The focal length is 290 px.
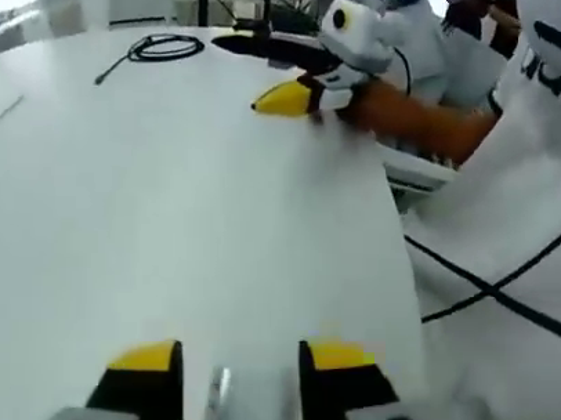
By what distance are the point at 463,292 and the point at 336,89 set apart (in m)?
0.22

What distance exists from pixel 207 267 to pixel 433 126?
31.6 centimetres

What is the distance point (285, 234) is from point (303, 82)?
129mm

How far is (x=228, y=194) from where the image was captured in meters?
0.24

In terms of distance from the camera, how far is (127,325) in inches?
6.06

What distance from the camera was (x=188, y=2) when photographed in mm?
1679

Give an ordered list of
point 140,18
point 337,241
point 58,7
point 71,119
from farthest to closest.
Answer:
point 140,18 → point 58,7 → point 71,119 → point 337,241

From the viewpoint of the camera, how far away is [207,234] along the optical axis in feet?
0.70

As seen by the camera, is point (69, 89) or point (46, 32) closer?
point (69, 89)

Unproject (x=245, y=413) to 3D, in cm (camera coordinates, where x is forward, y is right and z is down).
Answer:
(13.2, -1.5, 11.3)

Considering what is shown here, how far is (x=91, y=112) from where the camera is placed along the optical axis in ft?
1.02

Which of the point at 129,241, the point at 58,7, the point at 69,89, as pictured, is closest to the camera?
the point at 129,241

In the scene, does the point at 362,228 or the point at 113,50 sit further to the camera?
the point at 113,50

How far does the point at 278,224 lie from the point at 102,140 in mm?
217

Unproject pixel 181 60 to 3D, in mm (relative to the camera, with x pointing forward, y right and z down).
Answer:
(459, -172, -275)

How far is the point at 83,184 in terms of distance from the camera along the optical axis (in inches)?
8.88

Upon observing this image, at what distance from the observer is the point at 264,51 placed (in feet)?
0.99

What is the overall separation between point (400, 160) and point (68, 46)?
85.1cm

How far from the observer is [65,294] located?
0.509ft

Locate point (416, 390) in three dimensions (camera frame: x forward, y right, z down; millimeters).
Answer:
(151, 95, 117)

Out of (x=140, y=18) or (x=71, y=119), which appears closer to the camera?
(x=71, y=119)

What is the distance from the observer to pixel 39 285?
0.502 ft

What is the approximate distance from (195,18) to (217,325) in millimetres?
2243
